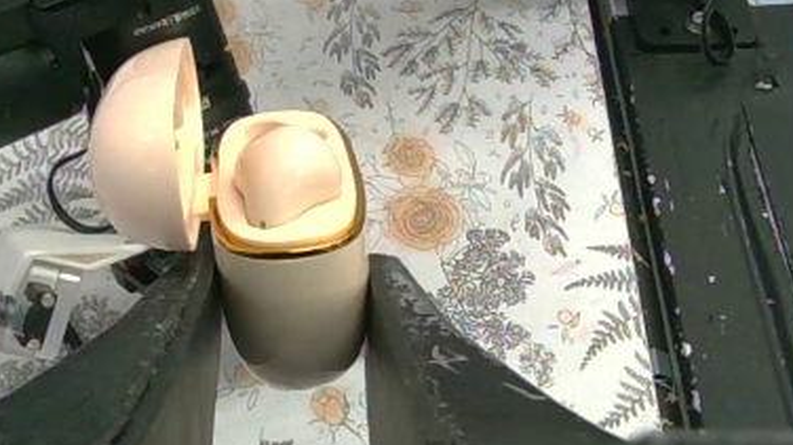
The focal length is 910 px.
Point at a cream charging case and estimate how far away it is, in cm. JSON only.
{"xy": [289, 258], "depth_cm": 12.2}
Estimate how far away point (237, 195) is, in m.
0.13
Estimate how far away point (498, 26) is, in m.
0.57
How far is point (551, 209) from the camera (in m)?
0.49
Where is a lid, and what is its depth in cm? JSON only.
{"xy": [146, 136], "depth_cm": 11.8}
